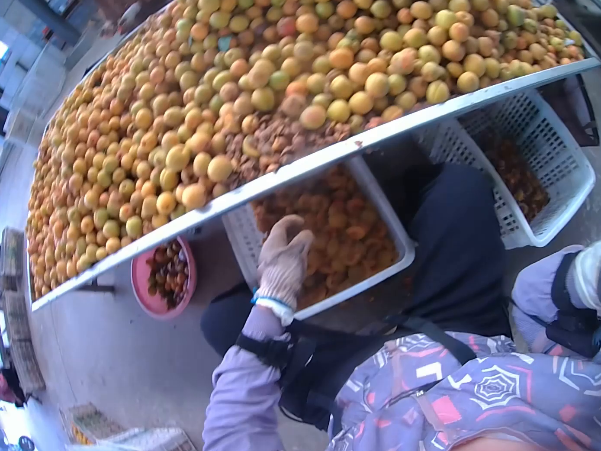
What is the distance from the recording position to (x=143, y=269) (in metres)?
0.981

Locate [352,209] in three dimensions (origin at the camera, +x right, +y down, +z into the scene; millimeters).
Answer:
(133, -42, 678)

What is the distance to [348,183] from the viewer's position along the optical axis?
75.4cm

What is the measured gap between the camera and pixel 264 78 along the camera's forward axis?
41.3 centimetres

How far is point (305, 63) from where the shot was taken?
0.419m

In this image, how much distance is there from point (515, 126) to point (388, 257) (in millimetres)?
628

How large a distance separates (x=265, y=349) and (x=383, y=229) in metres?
0.466

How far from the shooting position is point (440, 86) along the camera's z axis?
0.351 m

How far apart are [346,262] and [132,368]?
128.9 cm

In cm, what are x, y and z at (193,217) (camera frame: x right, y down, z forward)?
(-19.6, -1.3, 45.9)

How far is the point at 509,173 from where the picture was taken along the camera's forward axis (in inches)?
26.59

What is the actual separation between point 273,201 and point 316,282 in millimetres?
290

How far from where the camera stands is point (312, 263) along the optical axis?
67.2 cm

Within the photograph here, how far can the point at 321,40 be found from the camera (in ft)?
1.419

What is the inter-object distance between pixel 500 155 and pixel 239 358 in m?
0.915

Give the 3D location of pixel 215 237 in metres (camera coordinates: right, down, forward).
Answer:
(-0.283, 0.042, 0.861)

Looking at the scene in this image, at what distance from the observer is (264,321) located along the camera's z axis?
0.314 m
